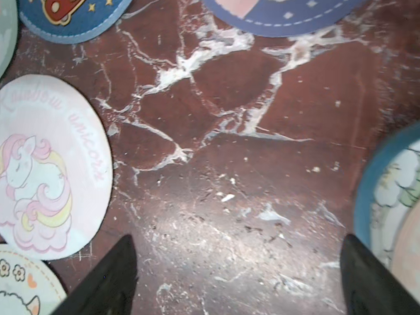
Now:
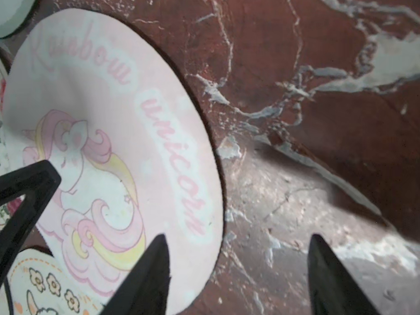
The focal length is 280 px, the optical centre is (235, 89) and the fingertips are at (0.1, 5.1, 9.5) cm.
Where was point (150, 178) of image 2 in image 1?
[73, 157]
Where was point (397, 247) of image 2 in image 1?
[180, 152]
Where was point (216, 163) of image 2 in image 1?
[107, 139]
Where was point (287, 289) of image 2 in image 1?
[144, 194]
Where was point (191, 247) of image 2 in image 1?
[97, 190]
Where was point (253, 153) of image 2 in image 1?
[122, 129]
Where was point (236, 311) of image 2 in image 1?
[123, 220]
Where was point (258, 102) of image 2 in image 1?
[123, 104]
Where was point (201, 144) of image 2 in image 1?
[99, 131]
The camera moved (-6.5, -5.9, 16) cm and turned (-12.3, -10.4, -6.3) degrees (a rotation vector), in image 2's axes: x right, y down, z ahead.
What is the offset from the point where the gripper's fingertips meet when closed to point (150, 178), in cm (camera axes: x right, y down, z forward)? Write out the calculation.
In image 1: (73, 157)
Lens distortion: small
With the camera's turn undone = (73, 157) rotated by (12.3, 10.4, 6.3) degrees = (135, 79)
Shift in y = 79 − 178 = -99 px
Pixels from centre = 79 − 89 = -10 px
Depth = (focal length × move down − pixels from centre × move ahead) ÷ shift = (280 × (-5.9) − (-10) × 16) ÷ (-99) = (-1652 − (-160)) ÷ (-99) = -1492 ÷ (-99) = 15.1 cm
Right of the camera ≈ -4.6 cm
Down from the camera ≈ 4.5 cm
From the fingertips = (right, down, depth) − fingertips = (-4.6, 4.5, 15.1) − (0.1, 5.1, 9.5) = (-4.7, -0.6, 5.6) cm
Between the fingers? no
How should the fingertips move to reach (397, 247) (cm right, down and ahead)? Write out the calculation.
In image 1: (180, 152)
Lens distortion: small
With the camera's turn undone = (180, 152) rotated by (12.3, 10.4, 6.3) degrees = (229, 87)
Shift in x = 229 − 397 = -168 px
Pixels from centre = 229 − 235 = -6 px
Depth = (focal length × move right − pixels from centre × move ahead) ÷ shift = (280 × (-6.5) − (-6) × 16) ÷ (-168) = (-1820 − (-96)) ÷ (-168) = -1724 ÷ (-168) = 10.3 cm
Right of the camera ≈ 6.0 cm
Down from the camera ≈ 5.5 cm
From the fingertips = (right, down, depth) − fingertips = (6.0, 5.5, 10.3) − (0.1, 5.1, 9.5) = (5.9, 0.4, 0.8) cm
Between the fingers? no
